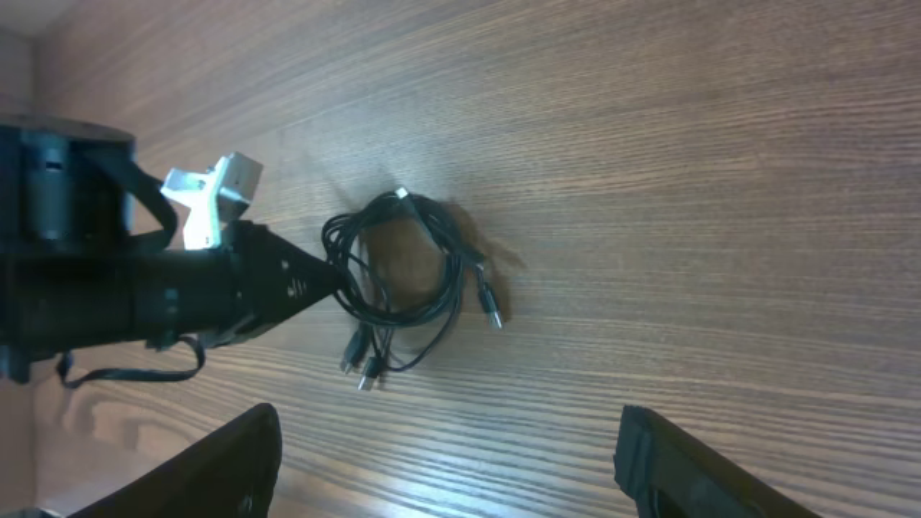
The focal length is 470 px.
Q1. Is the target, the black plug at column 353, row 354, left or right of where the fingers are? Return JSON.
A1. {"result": "left"}

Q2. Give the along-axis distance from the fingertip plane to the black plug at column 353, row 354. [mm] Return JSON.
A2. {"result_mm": 260}

